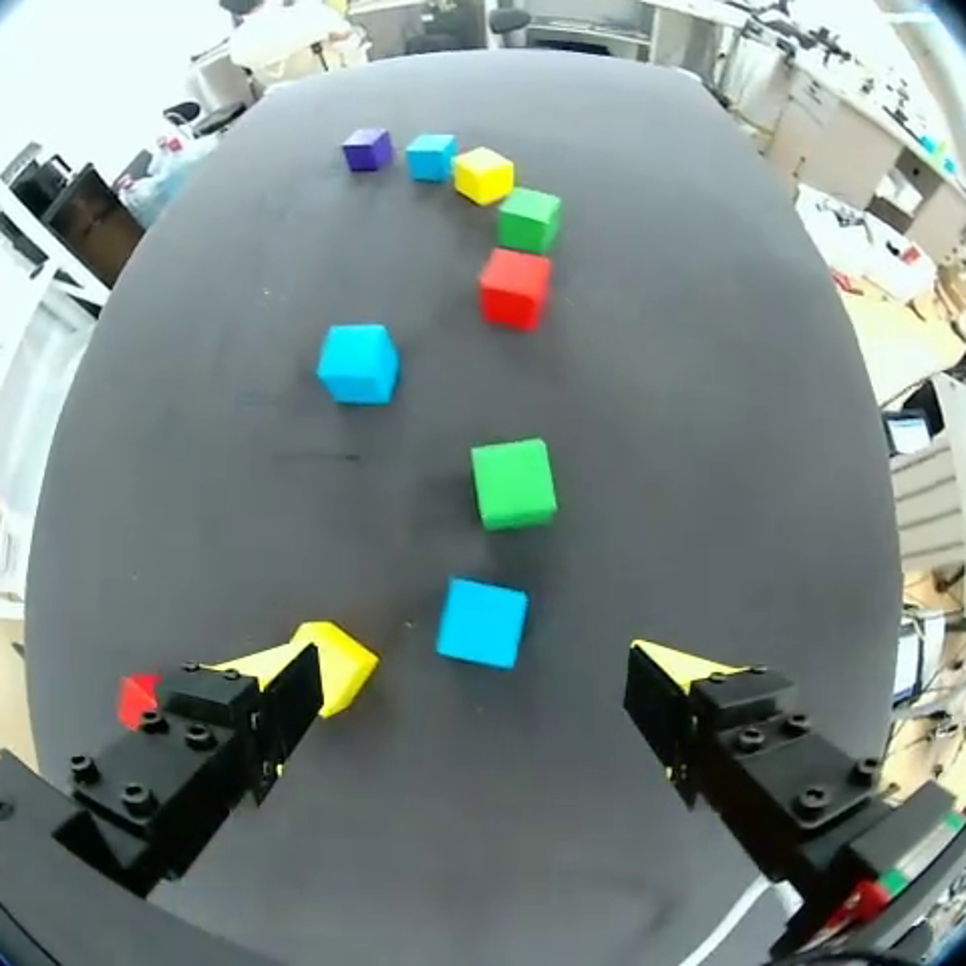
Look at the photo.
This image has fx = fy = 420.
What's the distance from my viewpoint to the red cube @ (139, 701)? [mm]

153 mm from the camera.

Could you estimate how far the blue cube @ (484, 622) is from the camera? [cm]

Maybe 15.7 cm.

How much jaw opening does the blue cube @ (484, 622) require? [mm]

About 32 mm.

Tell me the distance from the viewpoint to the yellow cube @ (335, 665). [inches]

Looks like 6.3 in.

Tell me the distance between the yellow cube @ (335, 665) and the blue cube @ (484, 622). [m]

Close to 0.065 m.

